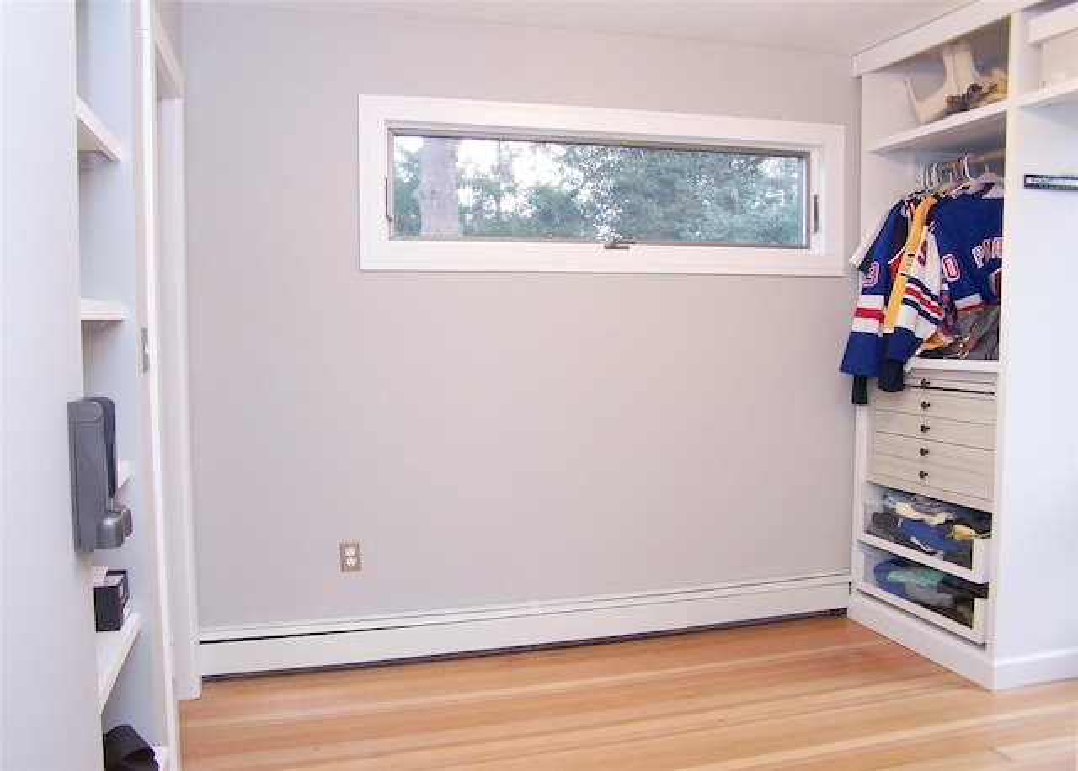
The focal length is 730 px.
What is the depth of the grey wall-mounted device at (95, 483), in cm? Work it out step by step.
Endpoints: (95, 397), (104, 550)
Physical size ≈ 19.3 cm
Apparent size = √((104 - 95)² + (550 - 397)²) = 153 px
Distance from the camera = focal length · physical size / apparent size = 730 · 19.3 / 153 = 92.1 cm
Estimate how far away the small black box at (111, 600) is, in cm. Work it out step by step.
Endpoints: (110, 569), (112, 631)
Physical size ≈ 12.4 cm
Apparent size = √((112 - 110)² + (631 - 569)²) = 62 px
Distance from the camera = focal length · physical size / apparent size = 730 · 12.4 / 62 = 146.0 cm
